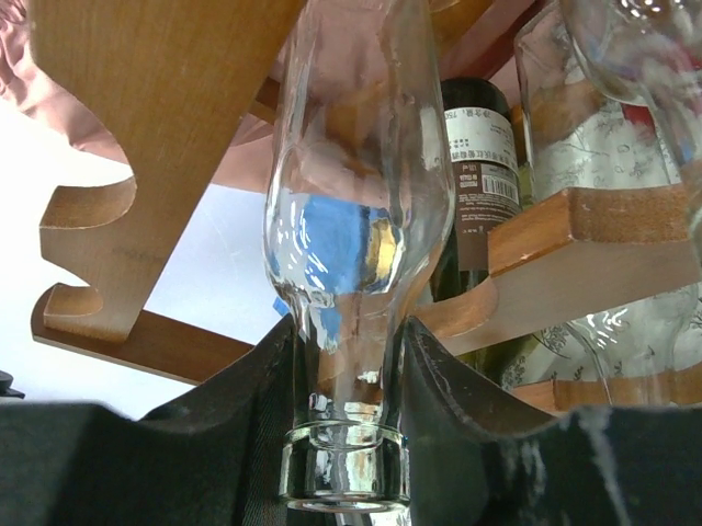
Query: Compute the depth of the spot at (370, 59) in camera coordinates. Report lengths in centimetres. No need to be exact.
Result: 12 cm
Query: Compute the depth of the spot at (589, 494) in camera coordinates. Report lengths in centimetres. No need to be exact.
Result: 4 cm
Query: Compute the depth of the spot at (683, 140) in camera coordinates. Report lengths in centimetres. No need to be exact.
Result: 9 cm
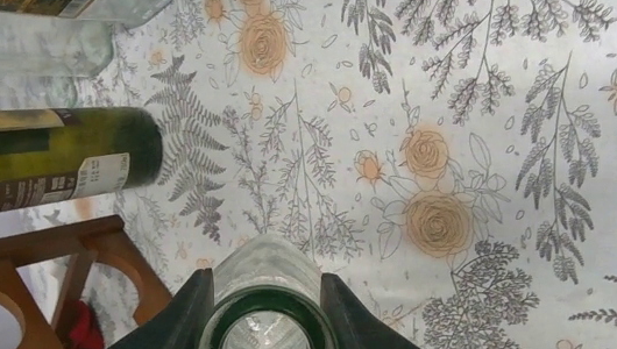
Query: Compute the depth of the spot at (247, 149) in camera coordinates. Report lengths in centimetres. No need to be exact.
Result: 38 cm
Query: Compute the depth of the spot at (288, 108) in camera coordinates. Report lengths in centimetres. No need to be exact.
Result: 35 cm
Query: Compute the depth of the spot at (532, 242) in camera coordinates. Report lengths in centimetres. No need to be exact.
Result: 26 cm
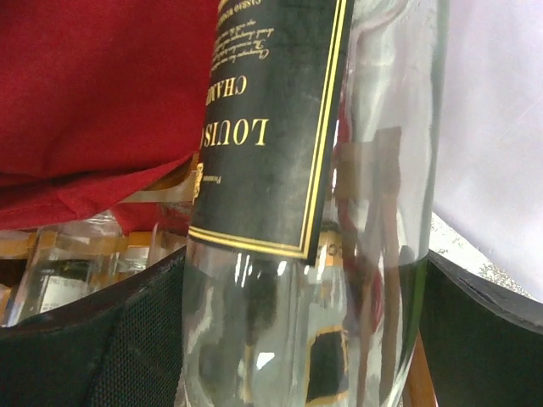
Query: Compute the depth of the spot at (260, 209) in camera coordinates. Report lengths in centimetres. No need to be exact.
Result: 10 cm
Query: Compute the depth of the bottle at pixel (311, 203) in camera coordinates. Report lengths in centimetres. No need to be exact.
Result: 10 cm
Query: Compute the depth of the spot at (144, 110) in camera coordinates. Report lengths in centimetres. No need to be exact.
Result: 23 cm
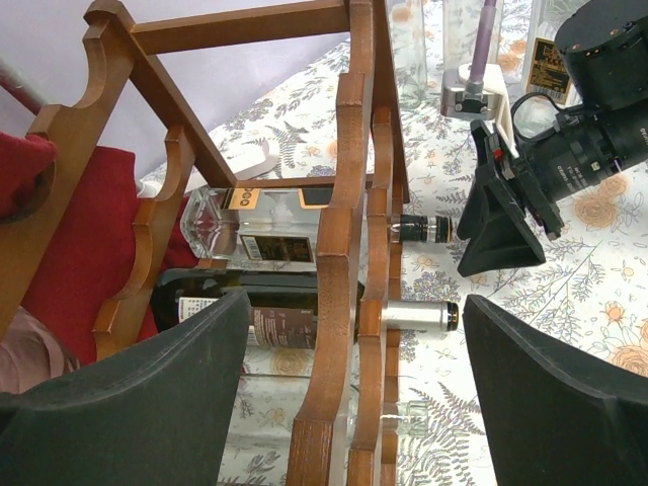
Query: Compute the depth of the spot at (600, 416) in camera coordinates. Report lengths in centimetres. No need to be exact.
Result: 6 cm
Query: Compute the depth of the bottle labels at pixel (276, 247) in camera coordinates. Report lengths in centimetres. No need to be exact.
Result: 46 cm
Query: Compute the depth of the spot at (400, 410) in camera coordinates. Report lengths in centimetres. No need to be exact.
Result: 40 cm
